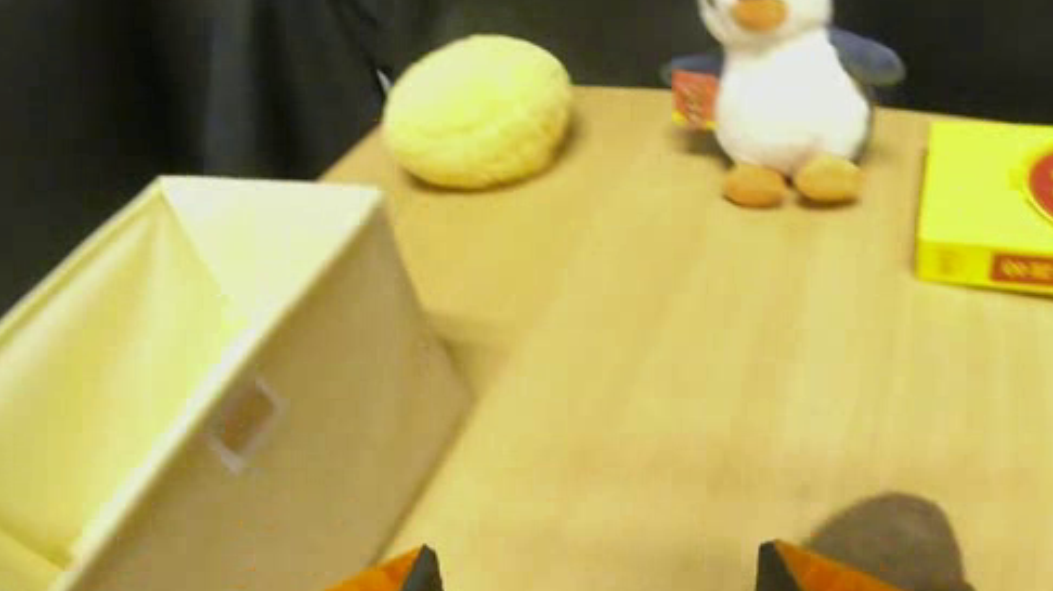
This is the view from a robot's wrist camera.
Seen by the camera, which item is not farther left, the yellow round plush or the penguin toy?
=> The penguin toy
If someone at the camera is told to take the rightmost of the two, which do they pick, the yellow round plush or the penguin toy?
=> The penguin toy
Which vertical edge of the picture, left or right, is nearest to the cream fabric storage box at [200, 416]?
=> Left
